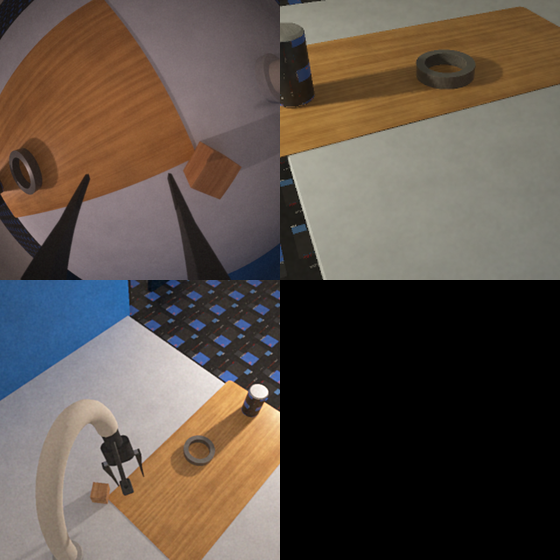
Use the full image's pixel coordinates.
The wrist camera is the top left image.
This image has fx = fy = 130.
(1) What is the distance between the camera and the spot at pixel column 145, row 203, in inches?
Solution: 8.3 in or so.
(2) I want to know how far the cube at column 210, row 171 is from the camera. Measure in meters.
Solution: Approximately 0.137 m.
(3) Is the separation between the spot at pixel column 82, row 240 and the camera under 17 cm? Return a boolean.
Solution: False
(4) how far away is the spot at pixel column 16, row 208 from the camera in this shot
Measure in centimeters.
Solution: The spot at pixel column 16, row 208 sits about 28.7 cm away.
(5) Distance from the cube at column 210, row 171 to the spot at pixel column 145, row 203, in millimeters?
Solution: My estimate is 126 mm.
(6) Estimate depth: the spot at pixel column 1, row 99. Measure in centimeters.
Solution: Somewhere near 20.9 cm.
